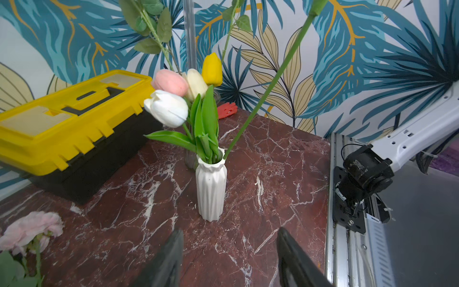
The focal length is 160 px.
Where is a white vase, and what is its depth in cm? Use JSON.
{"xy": [211, 173], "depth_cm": 28.3}
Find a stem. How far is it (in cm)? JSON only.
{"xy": [311, 17], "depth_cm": 12.2}
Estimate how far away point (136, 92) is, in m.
0.450
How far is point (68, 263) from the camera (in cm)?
30.6
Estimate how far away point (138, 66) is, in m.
0.620
